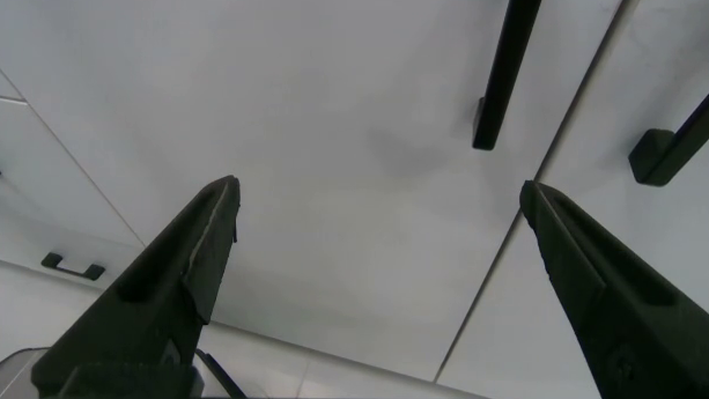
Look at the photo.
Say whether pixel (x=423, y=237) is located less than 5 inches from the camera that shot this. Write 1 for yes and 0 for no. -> 0
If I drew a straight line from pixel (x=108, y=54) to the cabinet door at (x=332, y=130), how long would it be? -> Roughly 6.1 inches.
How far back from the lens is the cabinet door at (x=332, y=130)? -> 9.8 inches, roughly.
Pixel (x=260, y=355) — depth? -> About 25.6 inches from the camera.
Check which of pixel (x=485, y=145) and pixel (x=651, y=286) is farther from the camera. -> I'd go with pixel (x=485, y=145).
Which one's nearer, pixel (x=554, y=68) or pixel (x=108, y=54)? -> Pixel (x=554, y=68), by the look of it.
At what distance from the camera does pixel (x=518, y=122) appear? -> Around 8.3 inches.
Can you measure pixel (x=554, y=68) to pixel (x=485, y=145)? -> roughly 1.9 inches
